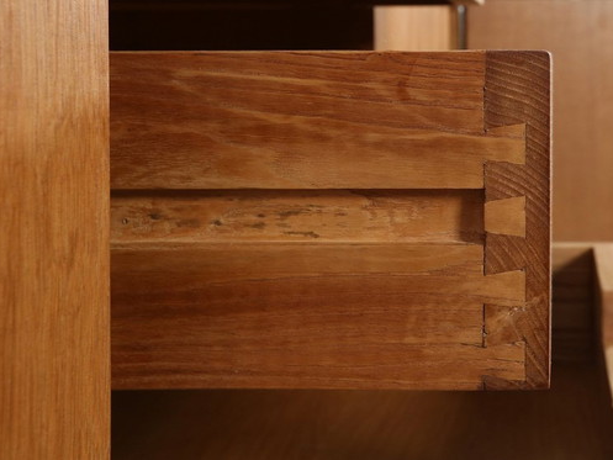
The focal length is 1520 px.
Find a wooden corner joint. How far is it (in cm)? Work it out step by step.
Position in the image: (506, 266)
Edges: (506, 126), (506, 387)
Apparent size = 387 - 126 = 261 px
Actual size: about 8.0 cm
Depth = focal length * actual size / apparent size = 1520 * 8.0 / 261 = 46.6 cm
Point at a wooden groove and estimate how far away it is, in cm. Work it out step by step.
Position in the image: (300, 216)
Edges: (111, 216), (481, 216)
Apparent size = 481 - 111 = 370 px
Actual size: about 11.5 cm
Depth = focal length * actual size / apparent size = 1520 * 11.5 / 370 = 47.2 cm
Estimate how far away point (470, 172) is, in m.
0.465
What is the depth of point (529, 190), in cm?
46.3
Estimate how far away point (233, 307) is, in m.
0.474
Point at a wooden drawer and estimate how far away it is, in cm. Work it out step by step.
Position in the image: (329, 218)
Edges: (111, 218), (548, 222)
Apparent size = sqrt((548 - 111)^2 + (222 - 218)^2) = 437 px
Actual size: about 13.5 cm
Depth = focal length * actual size / apparent size = 1520 * 13.5 / 437 = 47.0 cm
